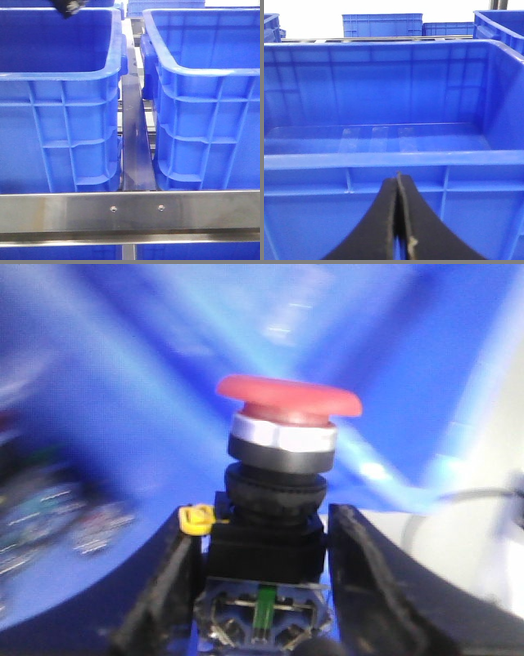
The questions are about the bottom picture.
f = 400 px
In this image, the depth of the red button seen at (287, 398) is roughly 88 millimeters.
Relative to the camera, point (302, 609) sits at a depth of 103 millimeters.
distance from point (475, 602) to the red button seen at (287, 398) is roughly 51 millimeters
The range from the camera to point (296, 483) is 99 millimeters.
